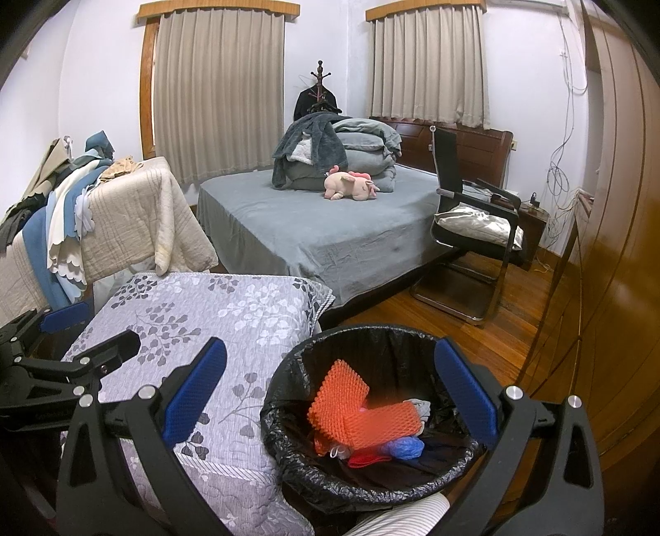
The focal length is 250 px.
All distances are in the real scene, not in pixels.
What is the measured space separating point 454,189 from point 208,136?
2337mm

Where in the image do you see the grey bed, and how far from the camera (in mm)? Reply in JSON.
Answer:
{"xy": [330, 230], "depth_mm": 985}

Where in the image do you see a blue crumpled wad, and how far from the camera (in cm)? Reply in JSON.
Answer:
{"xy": [406, 448], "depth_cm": 30.6}

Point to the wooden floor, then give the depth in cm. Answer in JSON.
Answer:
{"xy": [441, 324], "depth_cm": 116.9}

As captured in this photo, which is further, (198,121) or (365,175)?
(198,121)

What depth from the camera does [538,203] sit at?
1.540 m

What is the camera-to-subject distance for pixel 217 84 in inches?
73.31

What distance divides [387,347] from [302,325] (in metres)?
0.182

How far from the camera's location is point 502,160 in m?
1.670

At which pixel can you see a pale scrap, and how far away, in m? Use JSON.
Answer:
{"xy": [419, 406], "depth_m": 0.401}

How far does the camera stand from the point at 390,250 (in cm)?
116.4

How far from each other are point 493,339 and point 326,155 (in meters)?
1.408

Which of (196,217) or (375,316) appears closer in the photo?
(375,316)

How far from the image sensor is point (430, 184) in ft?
5.805

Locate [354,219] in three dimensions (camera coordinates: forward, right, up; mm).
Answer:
(1082, 103, 218)

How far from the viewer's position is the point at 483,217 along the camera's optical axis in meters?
1.138

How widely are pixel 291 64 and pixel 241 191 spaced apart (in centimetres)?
196.8

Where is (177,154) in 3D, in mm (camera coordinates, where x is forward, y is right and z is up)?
(2002, -1549, 1165)

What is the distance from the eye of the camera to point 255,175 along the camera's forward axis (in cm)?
202.9

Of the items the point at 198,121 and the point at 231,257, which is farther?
the point at 198,121

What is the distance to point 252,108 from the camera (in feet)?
7.365

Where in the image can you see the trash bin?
[449, 474]
